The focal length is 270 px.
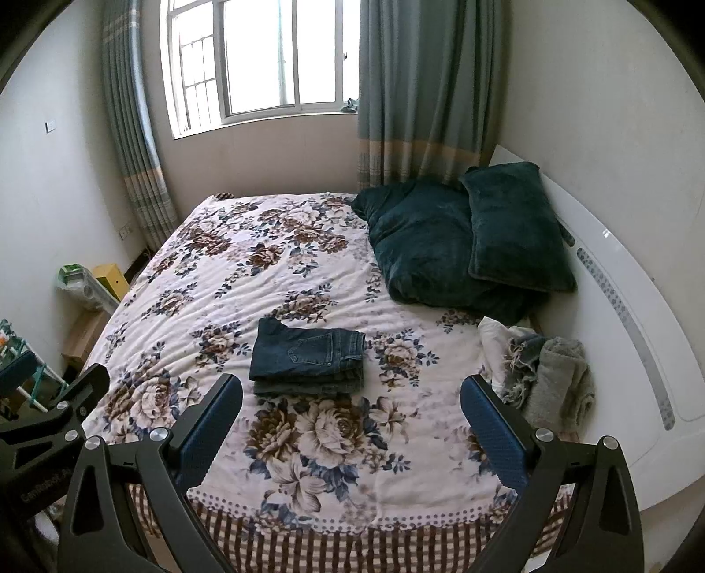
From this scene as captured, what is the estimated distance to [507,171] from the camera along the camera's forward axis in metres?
0.956

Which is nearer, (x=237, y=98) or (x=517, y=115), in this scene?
(x=517, y=115)

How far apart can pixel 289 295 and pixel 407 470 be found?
721 millimetres

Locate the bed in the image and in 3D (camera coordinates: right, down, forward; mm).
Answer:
(220, 291), at (-530, -27, 1004)

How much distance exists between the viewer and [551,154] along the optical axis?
0.851 metres

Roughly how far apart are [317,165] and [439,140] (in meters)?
0.842

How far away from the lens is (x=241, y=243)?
1239 mm

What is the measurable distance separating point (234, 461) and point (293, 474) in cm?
16.1

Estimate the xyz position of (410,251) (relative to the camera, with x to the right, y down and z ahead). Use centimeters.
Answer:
(21.2, -16.7, 92.9)

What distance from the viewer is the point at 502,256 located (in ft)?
2.561

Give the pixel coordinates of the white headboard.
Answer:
[617,282]

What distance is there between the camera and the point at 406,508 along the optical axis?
1.619 ft

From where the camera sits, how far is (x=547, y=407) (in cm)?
58.6

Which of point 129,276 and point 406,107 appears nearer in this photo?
point 406,107

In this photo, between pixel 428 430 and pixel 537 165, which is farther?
pixel 537 165

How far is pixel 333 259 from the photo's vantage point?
3.753 ft

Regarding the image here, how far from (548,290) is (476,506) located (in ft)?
2.425

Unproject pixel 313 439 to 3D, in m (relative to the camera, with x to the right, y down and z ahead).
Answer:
(-0.099, 0.367, 0.626)

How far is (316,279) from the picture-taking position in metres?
1.056
